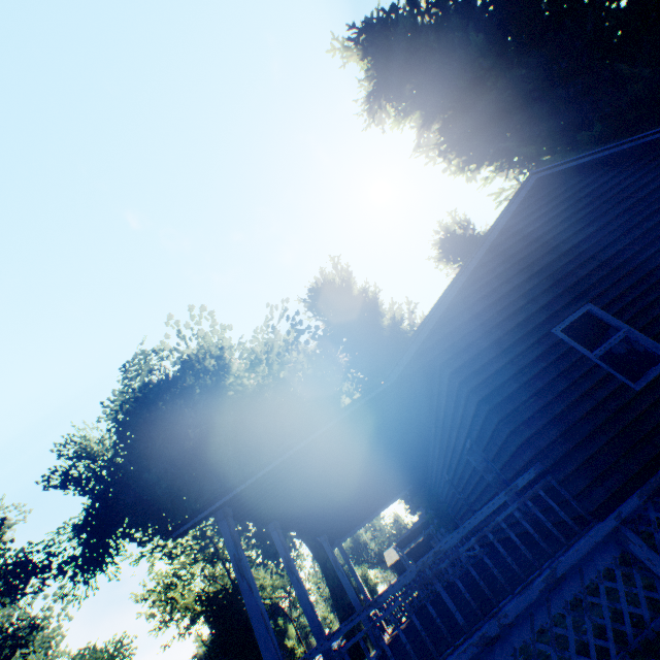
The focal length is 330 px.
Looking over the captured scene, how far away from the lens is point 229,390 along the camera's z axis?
85.4ft

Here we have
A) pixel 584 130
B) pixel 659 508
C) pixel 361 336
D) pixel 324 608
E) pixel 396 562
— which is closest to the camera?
pixel 659 508

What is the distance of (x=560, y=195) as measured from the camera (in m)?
8.38

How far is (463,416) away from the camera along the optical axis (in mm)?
7020

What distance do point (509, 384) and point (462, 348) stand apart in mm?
1070

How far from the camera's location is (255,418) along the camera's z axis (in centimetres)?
2466

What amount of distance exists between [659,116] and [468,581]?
14.9m

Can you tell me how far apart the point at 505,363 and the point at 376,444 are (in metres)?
3.78

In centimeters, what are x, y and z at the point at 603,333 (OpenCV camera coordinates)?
(1209, 16, 1457)

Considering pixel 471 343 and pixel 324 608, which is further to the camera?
pixel 324 608

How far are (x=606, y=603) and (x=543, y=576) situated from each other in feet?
2.55

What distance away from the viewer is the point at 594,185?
831 centimetres

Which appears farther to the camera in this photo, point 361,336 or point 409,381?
point 361,336

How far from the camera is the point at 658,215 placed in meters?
7.37

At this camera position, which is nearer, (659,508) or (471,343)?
(659,508)

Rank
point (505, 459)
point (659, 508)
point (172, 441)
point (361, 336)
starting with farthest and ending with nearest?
point (172, 441), point (361, 336), point (505, 459), point (659, 508)

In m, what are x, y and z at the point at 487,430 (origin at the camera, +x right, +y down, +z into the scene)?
(3.03, 1.94, 6.36)

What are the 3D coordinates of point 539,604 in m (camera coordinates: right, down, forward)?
(2.80, 3.66, 4.40)

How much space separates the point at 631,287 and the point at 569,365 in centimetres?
230

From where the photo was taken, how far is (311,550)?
2767cm

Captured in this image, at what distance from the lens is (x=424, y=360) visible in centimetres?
666

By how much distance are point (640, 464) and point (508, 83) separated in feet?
45.3

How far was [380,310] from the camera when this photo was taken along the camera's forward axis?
23031 mm
